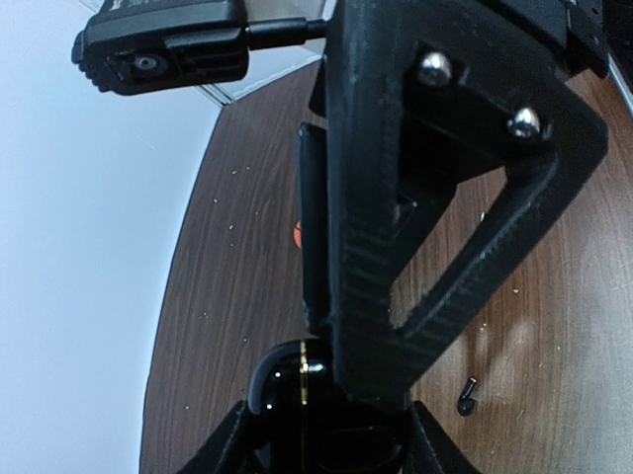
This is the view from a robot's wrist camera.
Between the black earbud at (x=466, y=395) and point (x=169, y=144), the one lying at greater depth is point (x=169, y=144).
When point (x=81, y=390) and point (x=422, y=168) are compared by camera distance, the farther is point (x=81, y=390).
Point (x=165, y=319) is at a depth of 51.8 centimetres.
With point (x=547, y=318) set to zero depth, point (x=136, y=182) sits at 33.0 centimetres.
In camera coordinates, point (x=151, y=338) has a depth of 53.8 centimetres.
The straight-line distance between the black earbud at (x=466, y=395) and point (x=422, y=168) is 20.5 centimetres.
